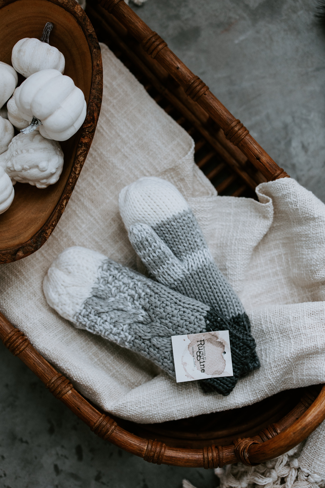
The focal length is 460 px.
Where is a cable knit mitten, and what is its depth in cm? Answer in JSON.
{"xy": [133, 310], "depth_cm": 56.8}
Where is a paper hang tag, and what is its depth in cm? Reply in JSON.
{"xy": [202, 355], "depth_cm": 54.8}
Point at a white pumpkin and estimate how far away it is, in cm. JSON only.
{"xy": [51, 104], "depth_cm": 48.6}
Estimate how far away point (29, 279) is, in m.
0.608
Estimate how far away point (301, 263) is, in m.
0.586
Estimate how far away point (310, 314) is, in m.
0.552
